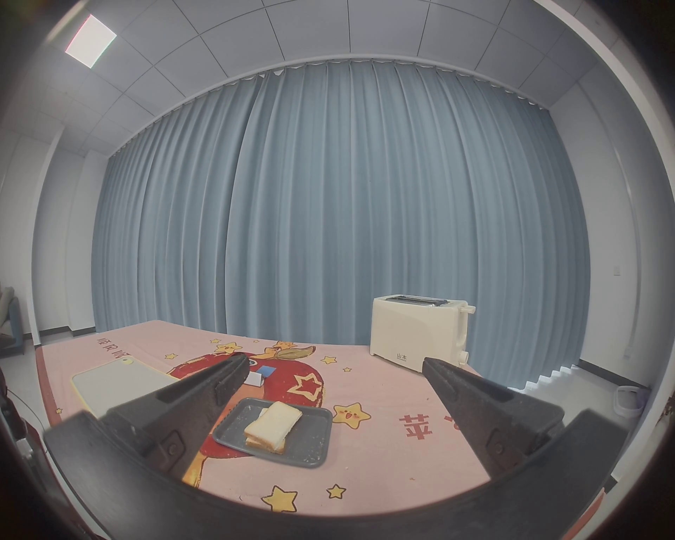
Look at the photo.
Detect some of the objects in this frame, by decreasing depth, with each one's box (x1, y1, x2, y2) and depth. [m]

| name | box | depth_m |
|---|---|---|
| white toaster | [370, 295, 476, 372] | 0.385 |
| white bread slice | [244, 401, 302, 451] | 0.180 |

